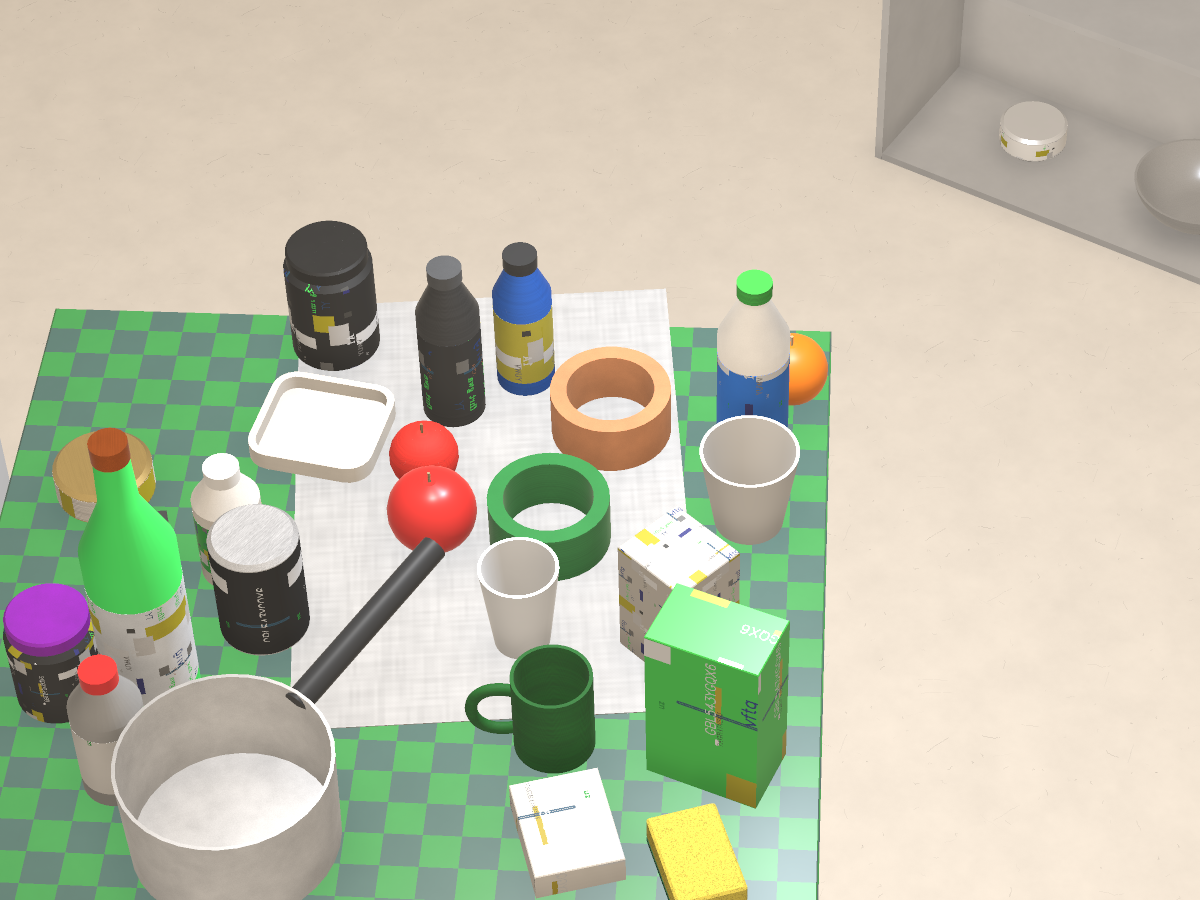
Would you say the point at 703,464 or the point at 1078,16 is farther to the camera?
the point at 1078,16

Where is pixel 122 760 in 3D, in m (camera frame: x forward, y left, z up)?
(2.456, 0.365, -0.237)

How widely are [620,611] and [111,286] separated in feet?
5.018

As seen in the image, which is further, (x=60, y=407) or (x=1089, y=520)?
(x=1089, y=520)

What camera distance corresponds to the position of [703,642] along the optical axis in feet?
7.925

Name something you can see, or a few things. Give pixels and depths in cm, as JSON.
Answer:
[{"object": "box", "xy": [567, 833], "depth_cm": 246.2}]

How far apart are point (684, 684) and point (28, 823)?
0.530m

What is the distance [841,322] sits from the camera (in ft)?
12.739

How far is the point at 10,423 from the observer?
149.43 inches

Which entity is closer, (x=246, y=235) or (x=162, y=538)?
(x=162, y=538)

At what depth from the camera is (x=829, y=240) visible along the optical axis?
13.075 ft

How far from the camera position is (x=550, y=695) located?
256.3 centimetres

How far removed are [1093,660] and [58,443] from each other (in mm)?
1253

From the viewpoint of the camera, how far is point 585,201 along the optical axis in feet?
13.274

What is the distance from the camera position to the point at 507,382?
2.825m

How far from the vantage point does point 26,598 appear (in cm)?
254.6

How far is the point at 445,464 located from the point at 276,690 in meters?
0.315

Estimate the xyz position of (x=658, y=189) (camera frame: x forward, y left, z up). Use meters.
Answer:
(4.059, -0.074, 0.329)
